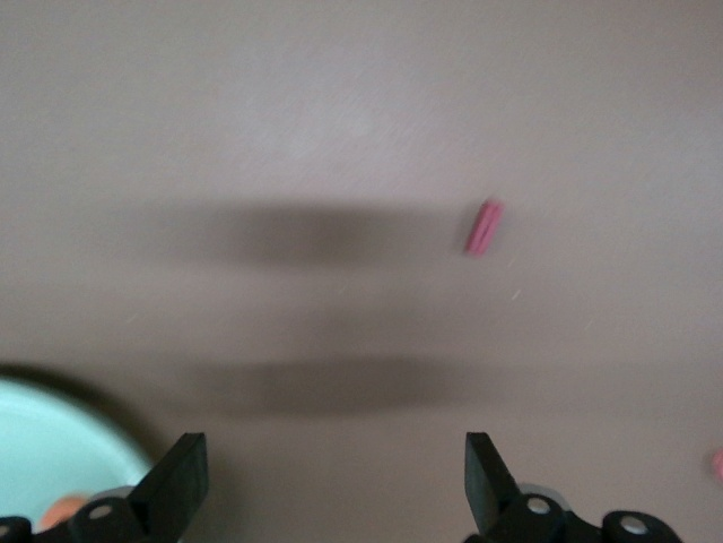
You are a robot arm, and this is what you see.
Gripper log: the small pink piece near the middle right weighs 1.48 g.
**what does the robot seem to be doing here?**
It looks like it's picking up small items and putting them in the round mint-coloured dish, though that's a guess from one frame.

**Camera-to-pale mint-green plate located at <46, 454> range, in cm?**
About 22.8 cm.

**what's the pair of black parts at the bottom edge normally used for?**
They're gripper fingers, used for grasping and holding objects.

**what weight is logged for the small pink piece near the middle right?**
It's logged at 1.48 g.

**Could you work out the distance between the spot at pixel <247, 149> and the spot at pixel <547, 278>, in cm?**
About 16.9 cm.

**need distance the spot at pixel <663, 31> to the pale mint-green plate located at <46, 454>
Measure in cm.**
About 37.9 cm.

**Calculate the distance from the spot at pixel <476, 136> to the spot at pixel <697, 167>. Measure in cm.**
About 12.2 cm.

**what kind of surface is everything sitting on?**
a plain, light greyish-beige surface

